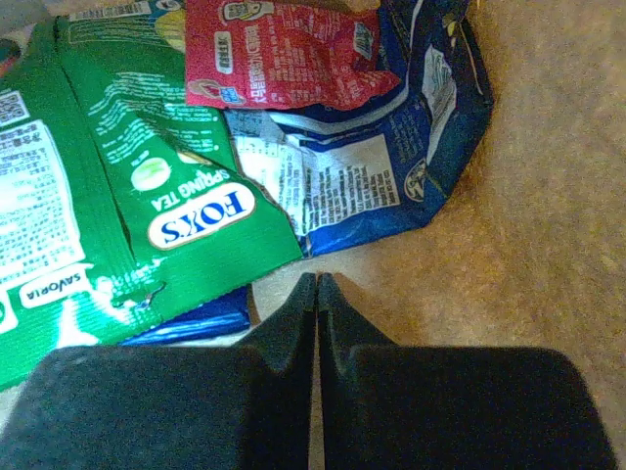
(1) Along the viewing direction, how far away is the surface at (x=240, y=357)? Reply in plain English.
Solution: The surface at (x=240, y=357) sits 34 mm from the camera.
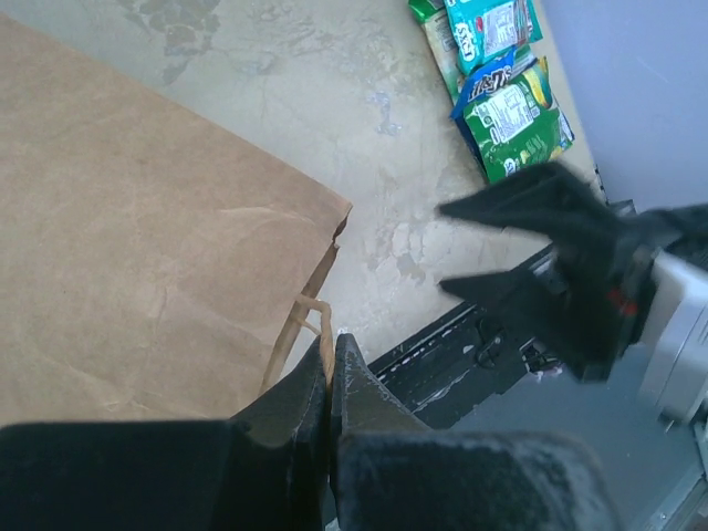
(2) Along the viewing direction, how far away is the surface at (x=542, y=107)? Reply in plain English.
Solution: The surface at (x=542, y=107) sits 577 mm from the camera.
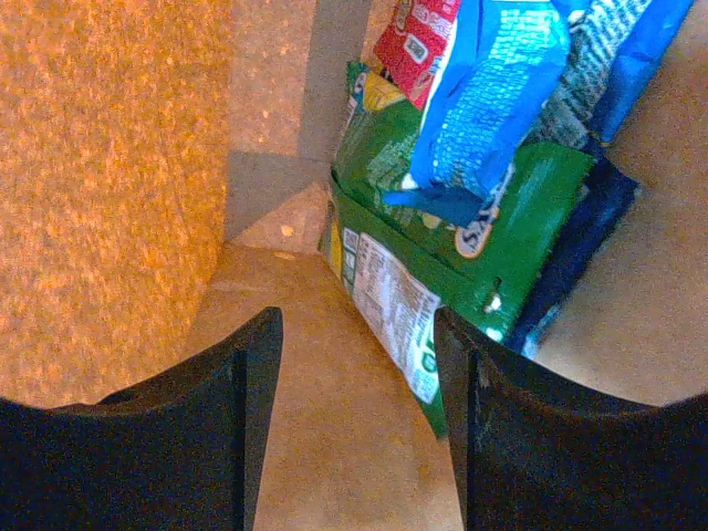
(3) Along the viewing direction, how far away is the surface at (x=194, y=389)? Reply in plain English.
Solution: The surface at (x=194, y=389) sits 78 mm from the camera.
